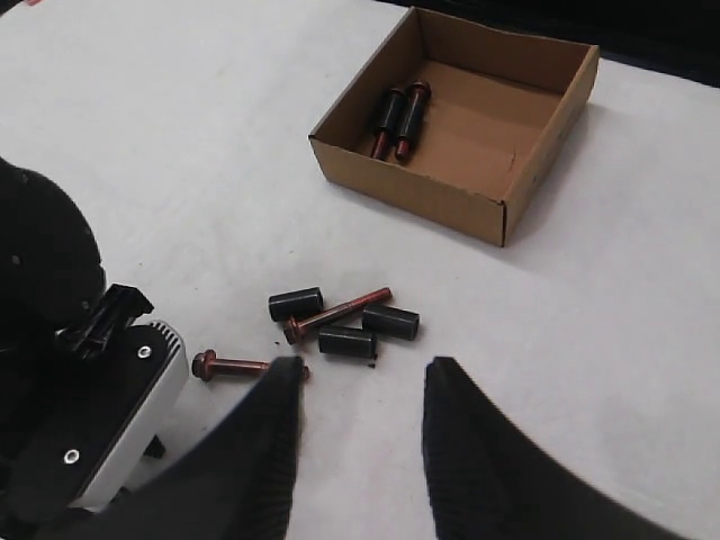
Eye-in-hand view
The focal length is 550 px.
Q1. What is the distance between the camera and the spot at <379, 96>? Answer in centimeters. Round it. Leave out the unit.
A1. 43

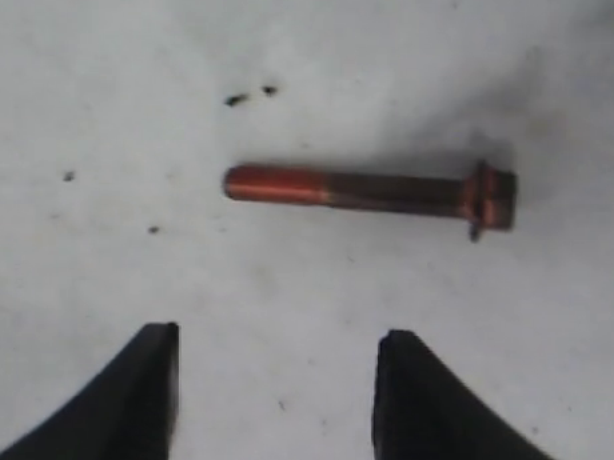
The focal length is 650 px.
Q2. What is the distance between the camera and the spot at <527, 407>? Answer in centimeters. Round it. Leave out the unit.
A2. 17

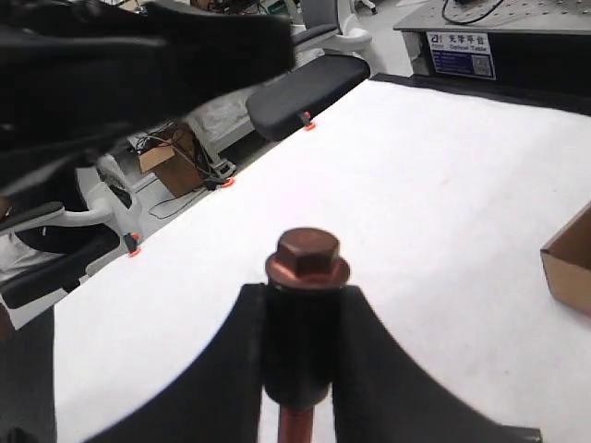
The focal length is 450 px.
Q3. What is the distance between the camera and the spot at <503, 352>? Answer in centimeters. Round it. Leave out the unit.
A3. 31

